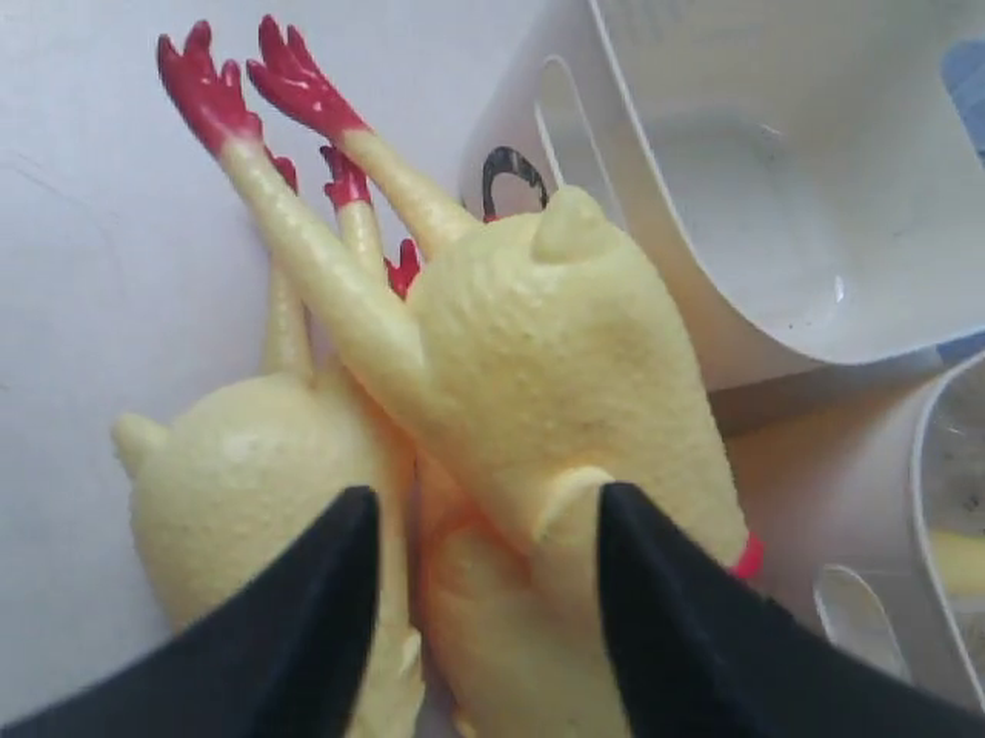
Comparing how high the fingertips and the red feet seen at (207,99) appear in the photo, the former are lower.
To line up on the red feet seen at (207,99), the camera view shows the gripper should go up.
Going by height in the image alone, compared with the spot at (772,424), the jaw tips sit lower.
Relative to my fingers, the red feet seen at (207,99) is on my left.
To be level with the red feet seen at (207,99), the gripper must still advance 13 cm.
